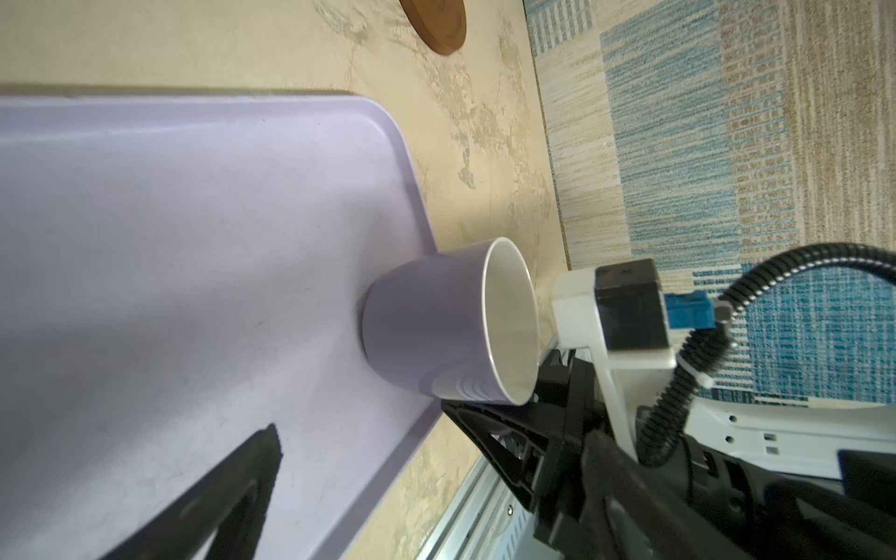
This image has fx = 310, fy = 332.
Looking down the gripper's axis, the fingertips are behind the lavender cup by 3.1 in.
